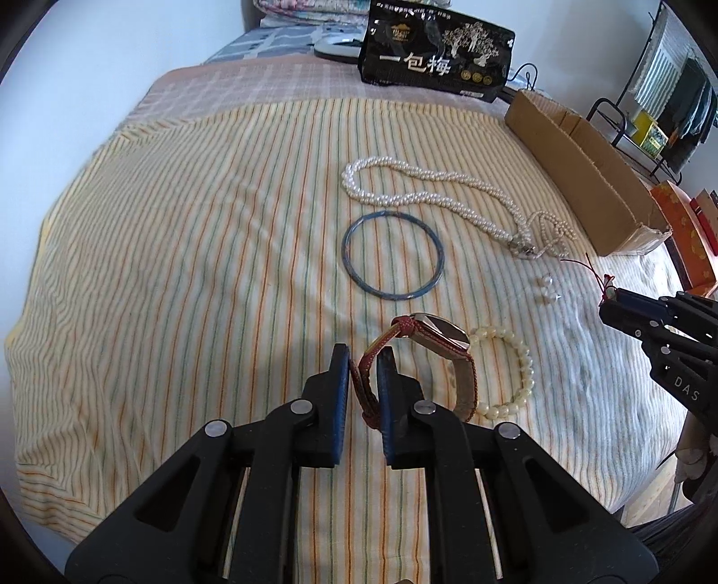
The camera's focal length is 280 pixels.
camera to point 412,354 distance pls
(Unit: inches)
6 in.
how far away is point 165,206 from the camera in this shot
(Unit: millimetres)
185 mm.
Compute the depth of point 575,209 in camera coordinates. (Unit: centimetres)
23 cm.
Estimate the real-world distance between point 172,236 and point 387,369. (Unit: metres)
0.18 m.
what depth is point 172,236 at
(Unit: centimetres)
17 cm.
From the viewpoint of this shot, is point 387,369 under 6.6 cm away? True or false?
False.
